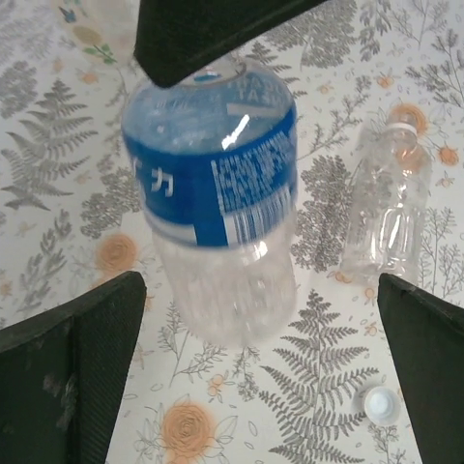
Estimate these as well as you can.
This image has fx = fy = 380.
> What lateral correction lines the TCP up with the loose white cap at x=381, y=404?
11 centimeters to the right
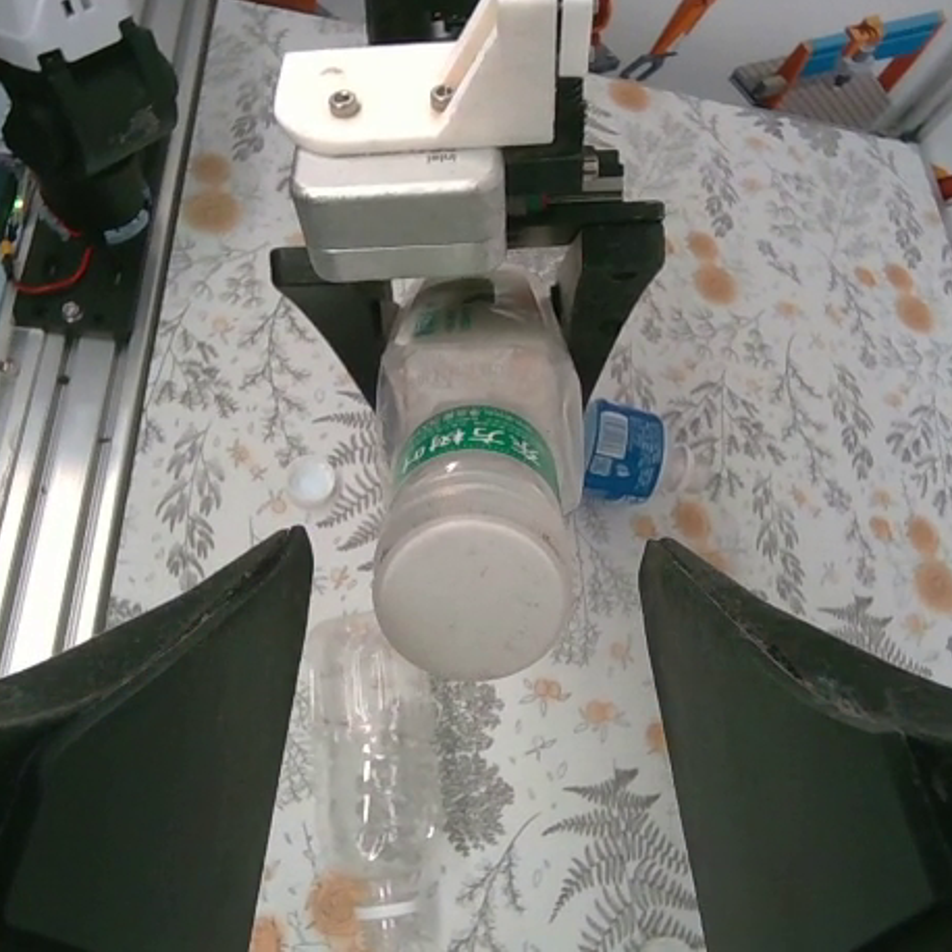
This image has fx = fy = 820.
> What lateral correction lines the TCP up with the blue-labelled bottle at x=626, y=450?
9 centimeters to the right
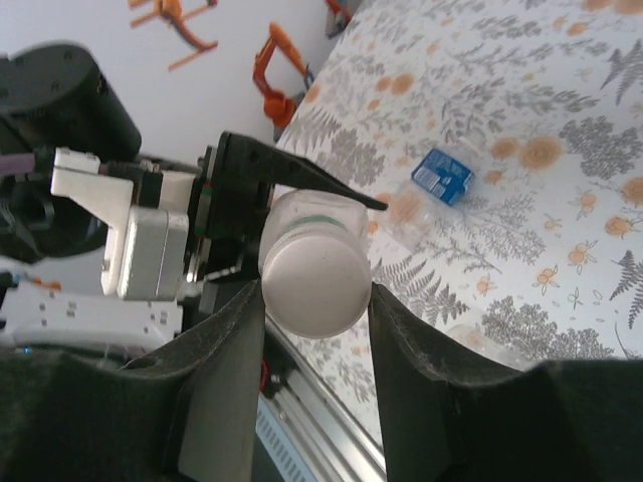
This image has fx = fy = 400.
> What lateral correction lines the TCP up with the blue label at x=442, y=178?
14 centimeters to the right
